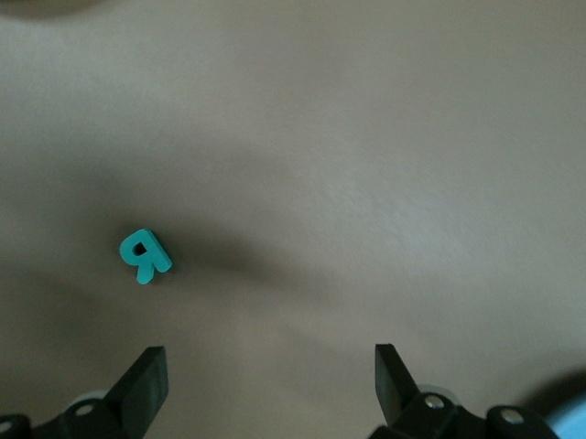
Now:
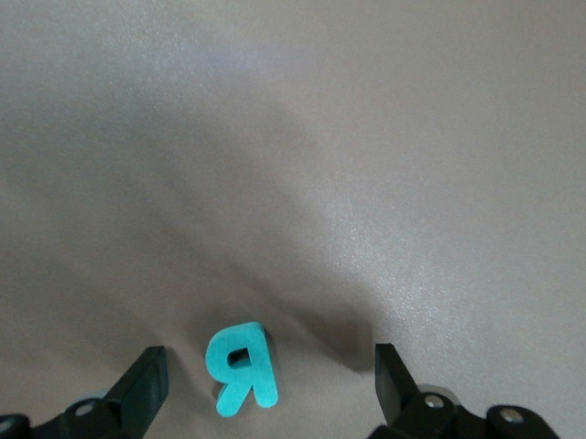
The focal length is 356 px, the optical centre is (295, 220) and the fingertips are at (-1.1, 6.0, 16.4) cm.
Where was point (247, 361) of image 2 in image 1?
[144, 249]
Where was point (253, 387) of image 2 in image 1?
[153, 263]
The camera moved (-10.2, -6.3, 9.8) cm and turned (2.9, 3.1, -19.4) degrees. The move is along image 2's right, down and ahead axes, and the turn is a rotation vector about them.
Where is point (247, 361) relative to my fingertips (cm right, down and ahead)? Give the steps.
Match in image 1: (144, 249)
Lens distortion: small
Corrected for the turn = (144, 249) rotated by (-2.9, -3.1, 19.4) degrees = (117, 211)
Parallax in y = 211 − 361 = -150 px
Pixels from centre = 211 − 220 = -9 px
Depth = (focal length × move down − pixels from centre × move ahead) / parallax = (356 × (-6.3) − (-9) × 9.8) / (-150) = (-2242.8 − (-88.2)) / (-150) = -2154.6 / (-150) = 14.4 cm
Right of the camera = (x − centre x) × depth / focal length = (247 − 295) × 14.4 / 356 = -1.9 cm
Down from the camera = (y − centre y) × depth / focal length = (361 − 220) × 14.4 / 356 = 5.7 cm
Offset = (right, down, depth) − fingertips = (-1.9, 5.7, 14.4) − (-1.1, 6.0, 16.4) = (-0.8, -0.3, -2.0) cm
Would closing now pinch that exact spot? yes
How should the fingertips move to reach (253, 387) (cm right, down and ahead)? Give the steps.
Match in image 1: (153, 263)
Lens distortion: small
Corrected for the turn = (153, 263) rotated by (-2.9, -3.1, 19.4) degrees = (120, 228)
Parallax in y = 228 − 387 = -159 px
Pixels from centre = 228 − 220 = 8 px
Depth = (focal length × move down − pixels from centre × move ahead) / parallax = (356 × (-6.3) − 8 × 9.8) / (-159) = (-2242.8 − 78.4) / (-159) = -2321.2 / (-159) = 14.6 cm
Right of the camera = (x − centre x) × depth / focal length = (253 − 295) × 14.6 / 356 = -1.7 cm
Down from the camera = (y − centre y) × depth / focal length = (387 − 220) × 14.6 / 356 = 6.8 cm
Offset = (right, down, depth) − fingertips = (-1.7, 6.8, 14.6) − (-1.1, 6.0, 16.4) = (-0.6, 0.8, -1.8) cm
Would closing now pinch that exact spot? yes
